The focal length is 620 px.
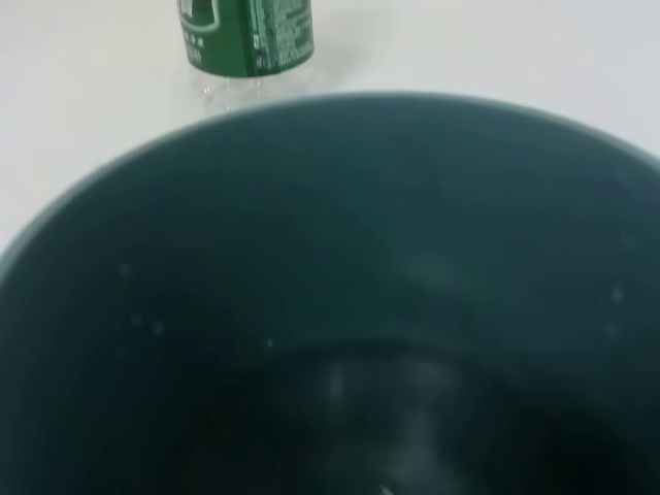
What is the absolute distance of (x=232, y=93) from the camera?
28.8 centimetres

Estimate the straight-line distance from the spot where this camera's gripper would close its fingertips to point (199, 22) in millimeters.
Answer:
207

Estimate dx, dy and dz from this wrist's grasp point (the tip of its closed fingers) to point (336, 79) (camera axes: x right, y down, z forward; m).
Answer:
(0.000, -0.121, 0.208)

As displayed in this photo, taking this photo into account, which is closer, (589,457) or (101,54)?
(589,457)

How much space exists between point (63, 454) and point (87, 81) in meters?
0.28

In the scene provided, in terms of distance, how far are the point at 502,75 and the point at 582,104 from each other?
0.05 m

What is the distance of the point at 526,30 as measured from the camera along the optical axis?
38.1 cm

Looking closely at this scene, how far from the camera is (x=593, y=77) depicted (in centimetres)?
32.8

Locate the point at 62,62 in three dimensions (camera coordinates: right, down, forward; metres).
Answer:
(-0.146, -0.104, 0.347)

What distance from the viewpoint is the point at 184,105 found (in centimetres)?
30.9

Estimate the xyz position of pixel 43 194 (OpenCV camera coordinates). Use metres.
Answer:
(-0.112, -0.022, 0.247)

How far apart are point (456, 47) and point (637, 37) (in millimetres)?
106

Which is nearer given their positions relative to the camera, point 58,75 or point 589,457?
point 589,457

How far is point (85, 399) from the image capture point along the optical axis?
0.10 m

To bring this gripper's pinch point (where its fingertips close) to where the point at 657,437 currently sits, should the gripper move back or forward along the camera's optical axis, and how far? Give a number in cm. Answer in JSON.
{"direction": "back", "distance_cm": 2.3}

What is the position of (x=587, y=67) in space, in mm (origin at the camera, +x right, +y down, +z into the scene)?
(140, -99, 339)

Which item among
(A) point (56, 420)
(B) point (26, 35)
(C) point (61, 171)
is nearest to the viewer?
(A) point (56, 420)

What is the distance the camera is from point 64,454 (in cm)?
9.7

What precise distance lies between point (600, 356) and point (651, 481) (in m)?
0.02

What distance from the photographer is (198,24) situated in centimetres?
27.1

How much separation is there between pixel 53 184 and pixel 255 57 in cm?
10.1

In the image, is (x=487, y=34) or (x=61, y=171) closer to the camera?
(x=61, y=171)

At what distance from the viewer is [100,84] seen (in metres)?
0.33

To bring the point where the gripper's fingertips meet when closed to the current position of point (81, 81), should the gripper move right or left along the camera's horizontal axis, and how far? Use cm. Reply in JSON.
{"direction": "left", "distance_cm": 13.3}

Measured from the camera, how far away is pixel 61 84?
0.33 m

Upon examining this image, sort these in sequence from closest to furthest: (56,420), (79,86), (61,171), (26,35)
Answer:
(56,420) → (61,171) → (79,86) → (26,35)
